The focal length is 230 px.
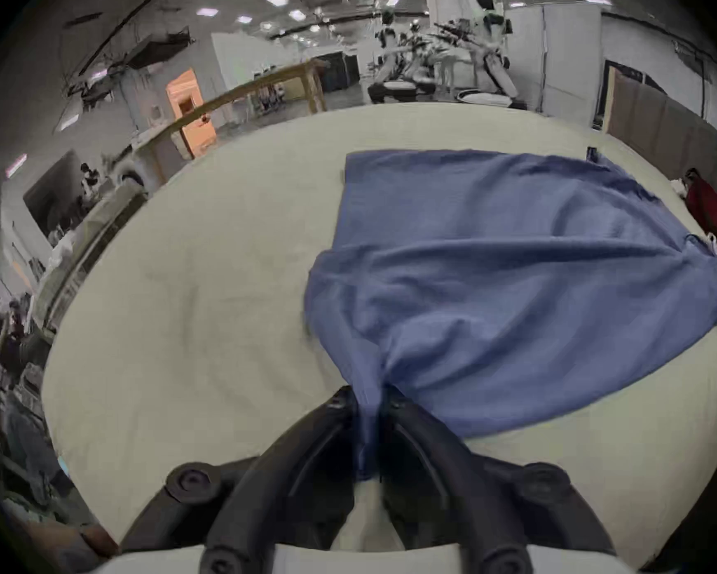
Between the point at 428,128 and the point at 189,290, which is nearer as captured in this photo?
the point at 189,290

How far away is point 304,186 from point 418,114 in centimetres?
46.1

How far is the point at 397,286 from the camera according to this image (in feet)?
0.601

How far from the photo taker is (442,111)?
0.529 meters

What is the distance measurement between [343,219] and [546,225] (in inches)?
8.89

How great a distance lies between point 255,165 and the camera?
0.420 meters

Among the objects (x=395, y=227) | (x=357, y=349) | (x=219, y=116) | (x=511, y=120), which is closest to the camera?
(x=357, y=349)

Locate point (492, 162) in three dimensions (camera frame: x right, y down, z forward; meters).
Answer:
(0.195, -0.183, 0.274)

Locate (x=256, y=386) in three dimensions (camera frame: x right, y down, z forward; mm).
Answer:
(-65, 63, 132)

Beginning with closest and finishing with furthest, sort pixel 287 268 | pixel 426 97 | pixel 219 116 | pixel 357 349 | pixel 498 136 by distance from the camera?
pixel 357 349 → pixel 287 268 → pixel 498 136 → pixel 426 97 → pixel 219 116

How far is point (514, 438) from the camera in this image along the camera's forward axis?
3.49 inches

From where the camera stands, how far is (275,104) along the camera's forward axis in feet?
15.251

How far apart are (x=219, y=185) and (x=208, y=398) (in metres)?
0.424

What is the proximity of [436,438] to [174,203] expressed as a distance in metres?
0.641

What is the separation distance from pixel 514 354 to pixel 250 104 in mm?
7236

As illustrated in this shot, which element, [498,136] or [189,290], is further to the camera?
[498,136]

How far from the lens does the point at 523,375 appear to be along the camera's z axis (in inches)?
5.07

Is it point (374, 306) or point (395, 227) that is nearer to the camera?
point (374, 306)

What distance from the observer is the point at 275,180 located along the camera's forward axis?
329mm

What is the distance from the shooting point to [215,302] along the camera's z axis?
0.185 metres

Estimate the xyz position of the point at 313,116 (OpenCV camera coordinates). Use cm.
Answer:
(-17.1, -62.6, 70.9)

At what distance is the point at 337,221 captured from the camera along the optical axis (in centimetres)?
22.2

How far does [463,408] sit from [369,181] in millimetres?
247
